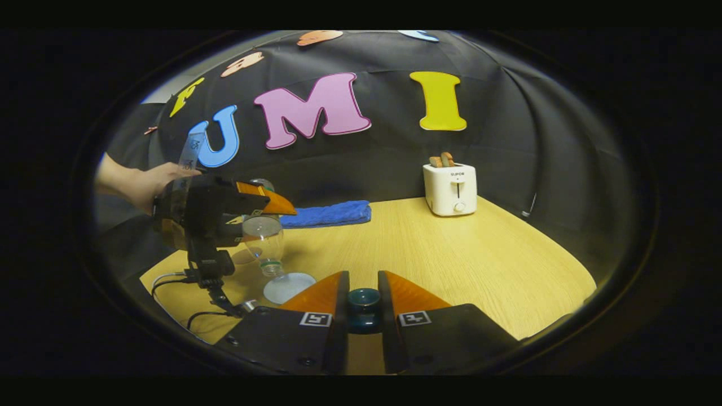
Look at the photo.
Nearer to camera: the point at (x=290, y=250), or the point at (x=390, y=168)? point at (x=290, y=250)
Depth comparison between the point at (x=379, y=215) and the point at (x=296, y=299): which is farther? point at (x=379, y=215)
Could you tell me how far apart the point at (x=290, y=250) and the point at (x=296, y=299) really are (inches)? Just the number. 13.9
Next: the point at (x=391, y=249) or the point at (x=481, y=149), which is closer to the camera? point at (x=391, y=249)
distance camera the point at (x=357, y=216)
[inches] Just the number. 20.0
